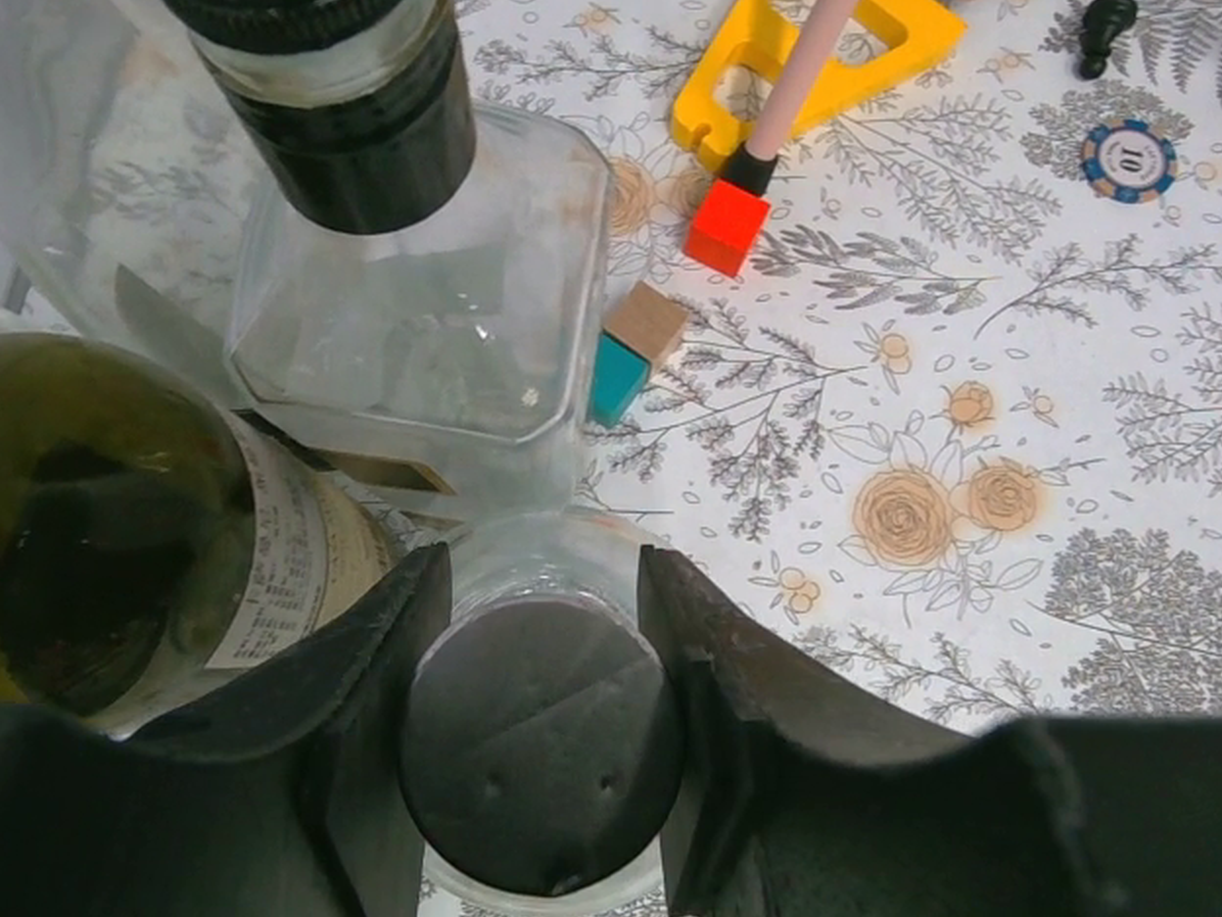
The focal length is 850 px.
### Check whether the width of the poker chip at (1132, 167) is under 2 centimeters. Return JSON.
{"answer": false}

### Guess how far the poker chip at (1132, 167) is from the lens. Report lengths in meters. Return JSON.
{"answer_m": 0.362}

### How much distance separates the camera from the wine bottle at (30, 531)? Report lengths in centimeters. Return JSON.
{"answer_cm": 12.4}

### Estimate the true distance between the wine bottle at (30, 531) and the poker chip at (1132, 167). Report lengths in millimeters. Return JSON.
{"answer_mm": 426}

